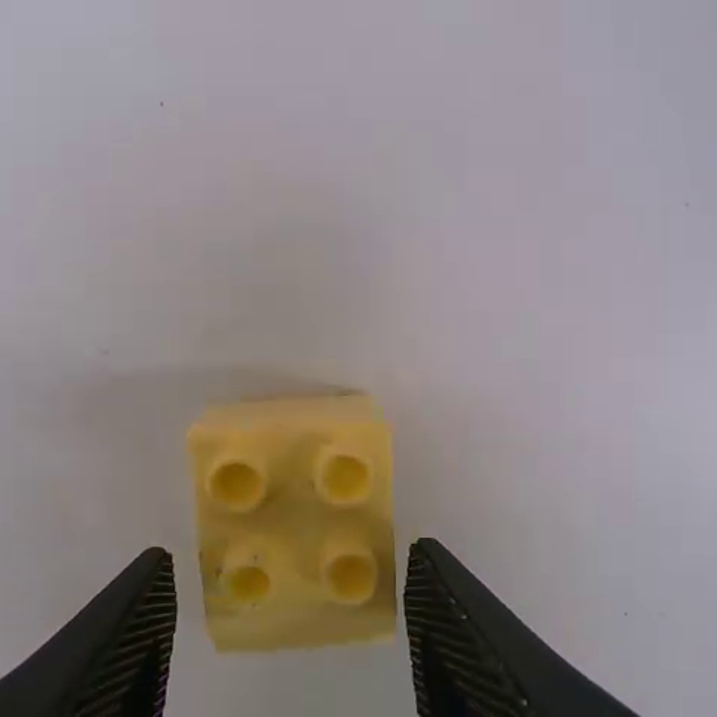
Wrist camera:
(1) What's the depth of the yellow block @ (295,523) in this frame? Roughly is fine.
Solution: About 9cm.
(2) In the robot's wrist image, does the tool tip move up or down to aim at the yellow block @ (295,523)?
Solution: Up.
